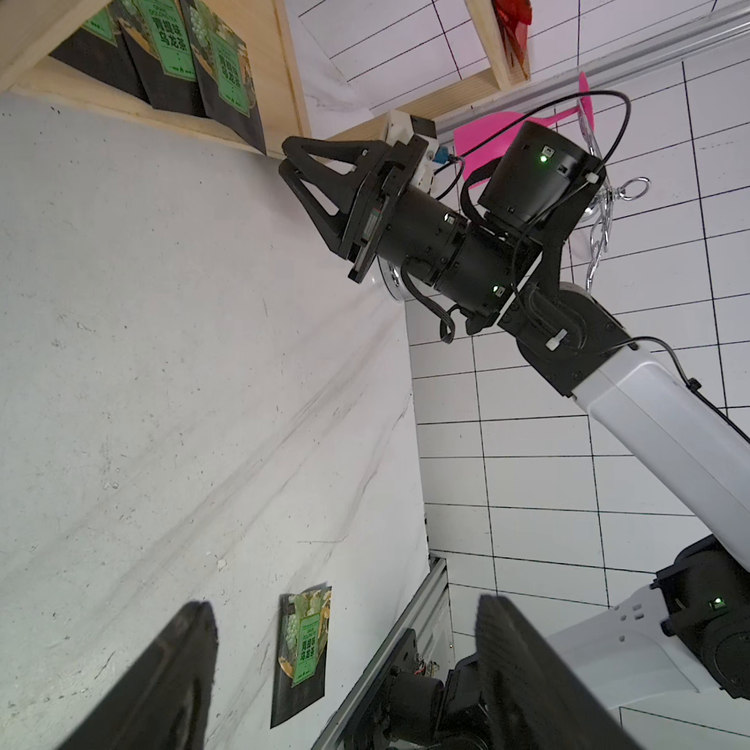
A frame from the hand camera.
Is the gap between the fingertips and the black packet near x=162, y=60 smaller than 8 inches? No.
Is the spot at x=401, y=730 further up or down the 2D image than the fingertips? Down.
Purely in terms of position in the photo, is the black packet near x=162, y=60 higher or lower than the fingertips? Higher.
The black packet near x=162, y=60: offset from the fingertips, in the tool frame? Left: 4.3 inches, up: 5.3 inches and forward: 10.2 inches.
